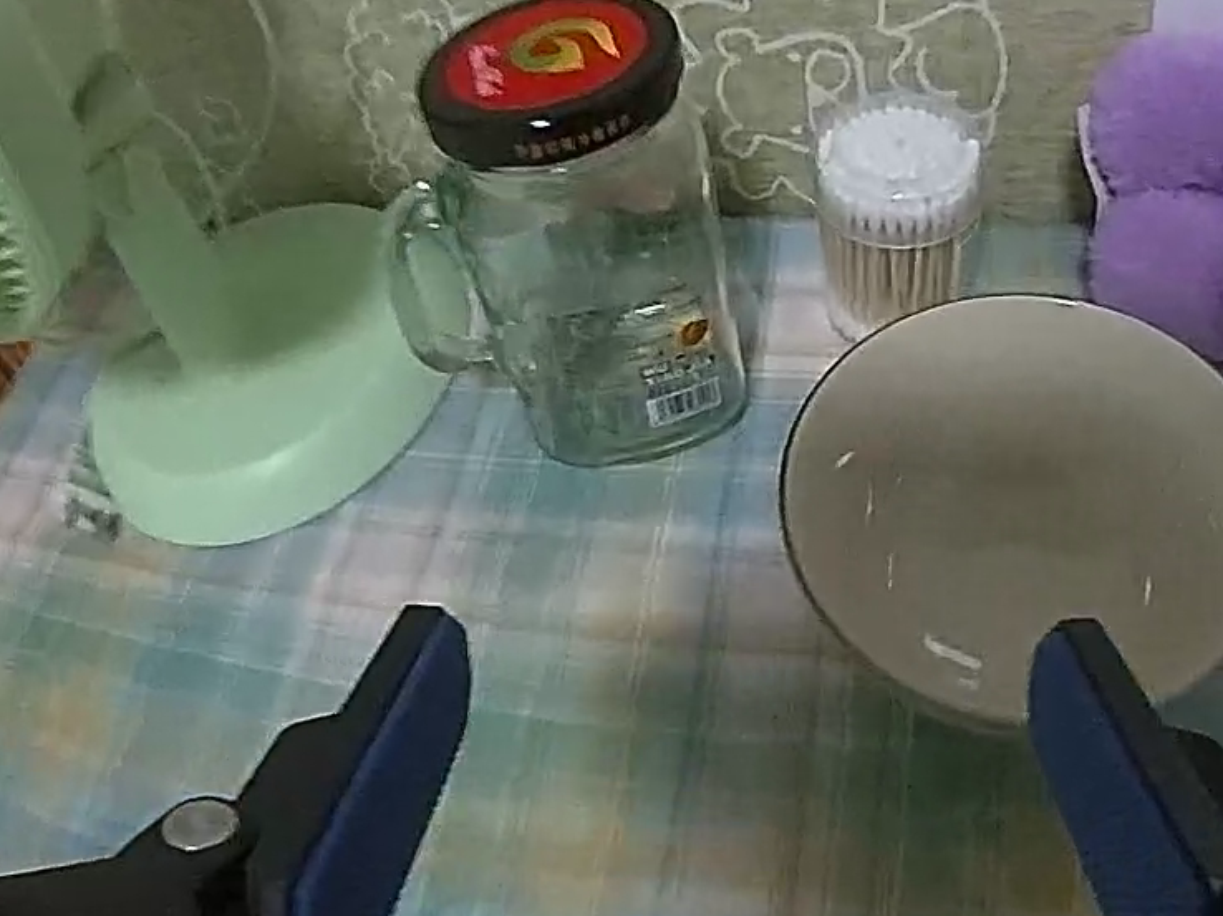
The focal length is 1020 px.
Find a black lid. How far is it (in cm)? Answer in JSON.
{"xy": [544, 80], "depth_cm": 24.8}
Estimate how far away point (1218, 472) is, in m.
0.242
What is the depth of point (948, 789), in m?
0.256
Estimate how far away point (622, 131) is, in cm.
24.6
